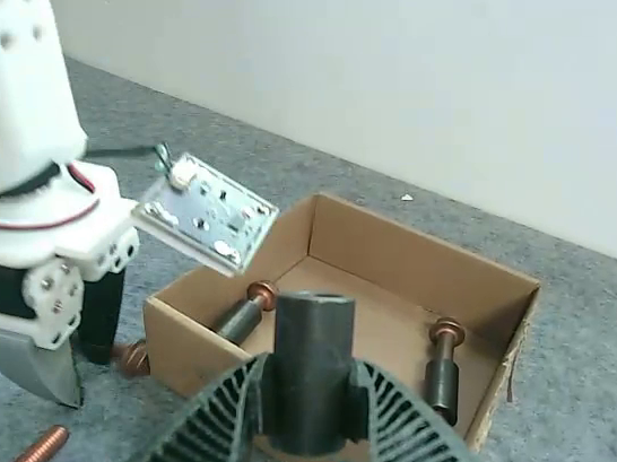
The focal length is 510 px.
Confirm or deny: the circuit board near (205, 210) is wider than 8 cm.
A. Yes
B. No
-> B.
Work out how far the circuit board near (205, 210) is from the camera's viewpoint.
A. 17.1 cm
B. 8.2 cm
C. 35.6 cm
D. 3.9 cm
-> A.
